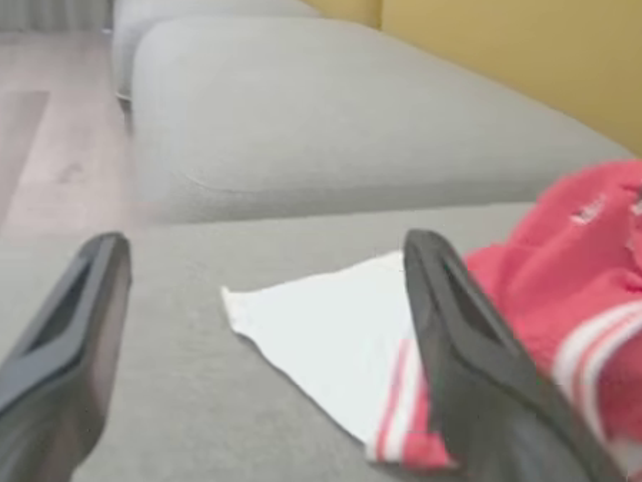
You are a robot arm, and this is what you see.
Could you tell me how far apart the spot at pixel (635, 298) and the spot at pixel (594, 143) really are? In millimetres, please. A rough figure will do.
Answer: Just about 608 mm.
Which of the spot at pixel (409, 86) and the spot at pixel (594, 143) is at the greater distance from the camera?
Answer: The spot at pixel (409, 86) is more distant.
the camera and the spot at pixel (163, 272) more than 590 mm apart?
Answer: no
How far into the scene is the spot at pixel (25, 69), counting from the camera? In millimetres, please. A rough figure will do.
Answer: Roughly 2522 mm.
